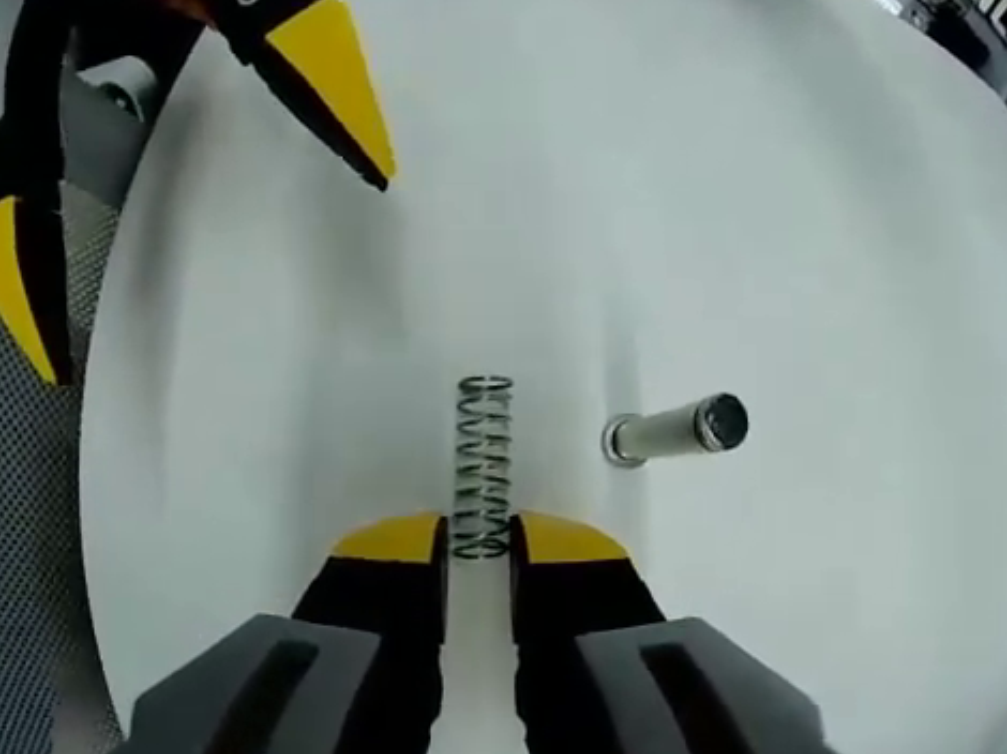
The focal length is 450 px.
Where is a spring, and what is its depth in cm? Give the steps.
Location: (487, 444)
Endpoints: (455, 468), (508, 468)
Size in the image = 508 - 455 = 53 px
Physical size ≈ 1.5 cm
Distance = focal length · physical size / size in the image = 450 · 1.5 / 53 = 12.7 cm
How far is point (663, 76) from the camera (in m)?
0.181
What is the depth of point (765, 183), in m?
0.161
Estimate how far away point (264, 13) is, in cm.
8.4
